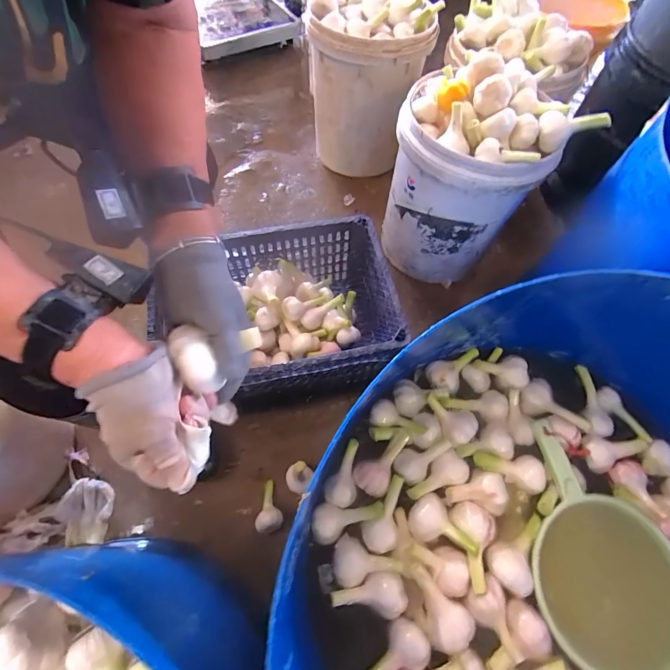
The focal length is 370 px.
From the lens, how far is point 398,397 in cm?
58.1

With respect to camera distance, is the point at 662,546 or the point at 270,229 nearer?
the point at 662,546

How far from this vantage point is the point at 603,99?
91.1 centimetres

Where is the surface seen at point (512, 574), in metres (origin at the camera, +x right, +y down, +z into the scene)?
(0.226, 0.305, 0.483)

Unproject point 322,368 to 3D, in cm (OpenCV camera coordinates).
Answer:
(-2.2, 5.8, 64.9)

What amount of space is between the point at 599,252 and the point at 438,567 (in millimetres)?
567

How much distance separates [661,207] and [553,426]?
34.5cm

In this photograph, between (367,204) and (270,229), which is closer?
(270,229)

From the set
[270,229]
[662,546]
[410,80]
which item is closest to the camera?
[662,546]

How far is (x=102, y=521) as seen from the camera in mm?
698

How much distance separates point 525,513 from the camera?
1.734ft

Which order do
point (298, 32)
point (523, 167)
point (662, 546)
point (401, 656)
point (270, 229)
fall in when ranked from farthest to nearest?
point (298, 32) → point (270, 229) → point (523, 167) → point (662, 546) → point (401, 656)

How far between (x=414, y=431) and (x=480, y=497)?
4.81 inches

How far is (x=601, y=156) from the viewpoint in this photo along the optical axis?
0.922m

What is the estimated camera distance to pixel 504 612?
1.569ft

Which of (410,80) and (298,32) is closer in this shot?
(410,80)

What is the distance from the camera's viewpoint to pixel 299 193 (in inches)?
43.93

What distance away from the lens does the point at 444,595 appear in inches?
18.86

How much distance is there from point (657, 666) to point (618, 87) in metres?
1.124

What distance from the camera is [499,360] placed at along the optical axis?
0.624 metres

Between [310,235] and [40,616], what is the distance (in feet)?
2.189

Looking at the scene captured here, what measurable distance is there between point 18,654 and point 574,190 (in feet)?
4.317

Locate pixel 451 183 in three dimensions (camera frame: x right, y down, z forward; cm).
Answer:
(21.4, -27.9, 68.0)
